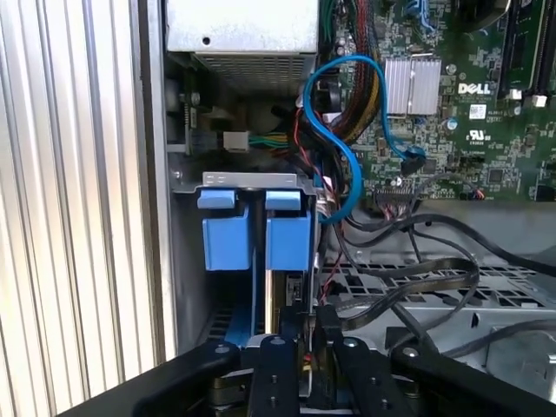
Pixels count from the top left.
**Is the disk at (287, 236) further back in the scene than the motherboard at (469, 103)?**
No

**Tell me if the spot at pixel (501, 156) is nearer to the camera than 60 centimeters.**
Yes

**The spot at pixel (169, 43) or the spot at pixel (253, 82), which one's closer? Tell me briefly.**
The spot at pixel (169, 43), it seems.

**The spot at pixel (102, 156) vs the spot at pixel (228, 330), which is nearer the lens? Answer in a sentence.**
The spot at pixel (228, 330) is in front.

